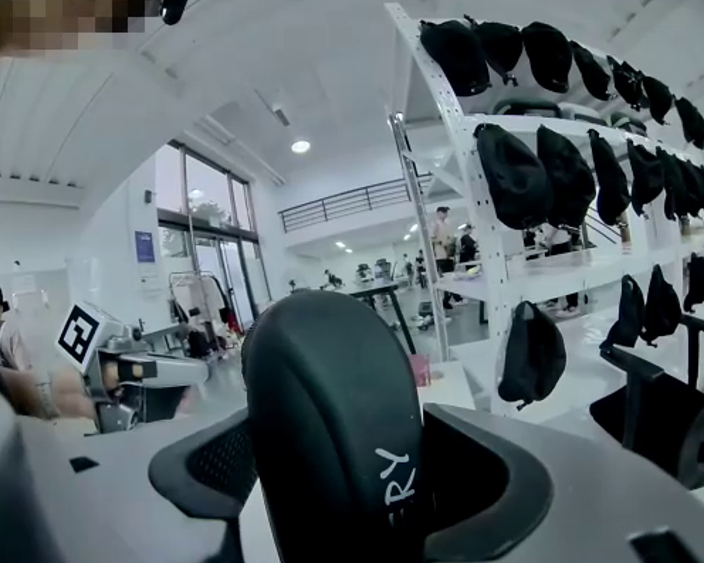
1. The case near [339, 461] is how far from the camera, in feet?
It's about 0.2 ft away.
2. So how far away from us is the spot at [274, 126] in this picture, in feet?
14.1 ft, roughly.
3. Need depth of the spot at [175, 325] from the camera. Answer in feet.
Somewhere near 7.4 ft.
